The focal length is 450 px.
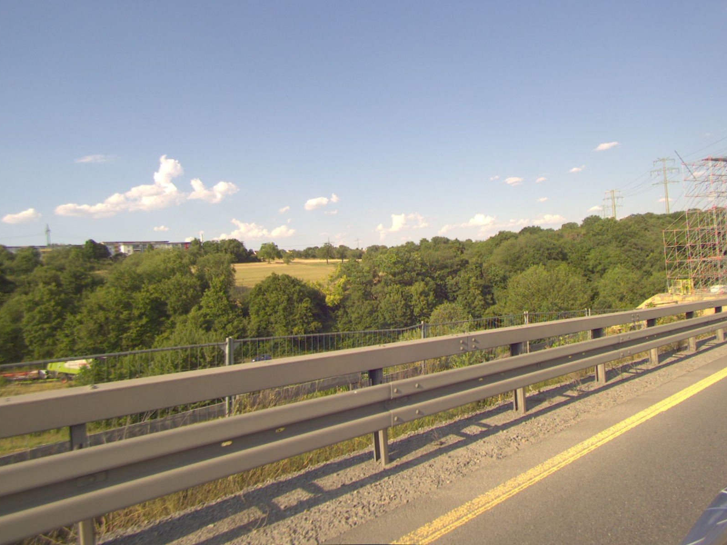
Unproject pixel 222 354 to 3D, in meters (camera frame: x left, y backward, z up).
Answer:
(14.13, -45.80, -8.00)

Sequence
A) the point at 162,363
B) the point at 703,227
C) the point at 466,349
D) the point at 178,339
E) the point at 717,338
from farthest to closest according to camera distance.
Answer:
the point at 703,227, the point at 466,349, the point at 178,339, the point at 162,363, the point at 717,338

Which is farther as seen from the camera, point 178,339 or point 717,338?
point 178,339

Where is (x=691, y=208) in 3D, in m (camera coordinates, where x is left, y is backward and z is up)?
(-41.69, -56.36, 7.81)

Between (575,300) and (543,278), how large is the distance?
5393mm

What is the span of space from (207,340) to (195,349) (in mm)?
1626

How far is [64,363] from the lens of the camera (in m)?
75.7

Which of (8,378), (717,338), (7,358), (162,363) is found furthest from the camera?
(7,358)

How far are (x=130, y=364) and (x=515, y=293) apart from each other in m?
47.7

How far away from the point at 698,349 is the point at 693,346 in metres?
0.25

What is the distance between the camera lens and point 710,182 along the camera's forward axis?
192ft

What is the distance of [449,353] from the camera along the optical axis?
175ft

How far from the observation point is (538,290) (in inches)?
2380

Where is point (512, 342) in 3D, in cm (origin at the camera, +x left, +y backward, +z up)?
(-1974, -5938, -893)

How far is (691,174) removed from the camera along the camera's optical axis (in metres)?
55.9

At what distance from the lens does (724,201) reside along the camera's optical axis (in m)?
59.6

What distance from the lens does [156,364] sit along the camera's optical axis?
43.0 meters

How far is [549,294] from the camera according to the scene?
60.3 metres

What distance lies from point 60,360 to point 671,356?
89.1 m

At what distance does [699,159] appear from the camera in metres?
55.0

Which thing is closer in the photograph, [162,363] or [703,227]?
[162,363]

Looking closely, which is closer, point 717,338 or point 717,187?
point 717,338

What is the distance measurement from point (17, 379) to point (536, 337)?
3190 inches
